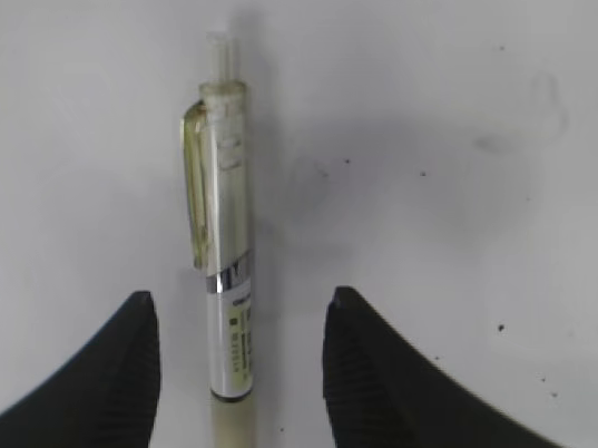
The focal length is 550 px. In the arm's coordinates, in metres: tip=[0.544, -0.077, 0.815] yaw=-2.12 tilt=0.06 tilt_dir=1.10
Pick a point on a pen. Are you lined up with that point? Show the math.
Pen: pixel (215, 123)
Where the gripper would land: (241, 265)
Gap right in the image ≈ -0.007 m
Gap up in the image ≈ 0.036 m
Image right, in the arm's axes = (cos(yaw), sin(yaw)) = (cos(-2.12), sin(-2.12)) = (-0.522, -0.853)
Image up, in the arm's axes = (-sin(yaw), cos(yaw)) = (0.853, -0.522)
Move = gap right × image right + gap up × image up = -0.007 × (-0.522, -0.853) + 0.036 × (0.853, -0.522) = (0.034, -0.013) m
New position = tip + move = (0.544, -0.077) + (0.034, -0.013) = (0.578, -0.090) m
Length of the move = √(0.034² + (-0.013)²) = 0.036 m
Lined up (within 0.02 m)? 0.036 ≥ 0.02, so no
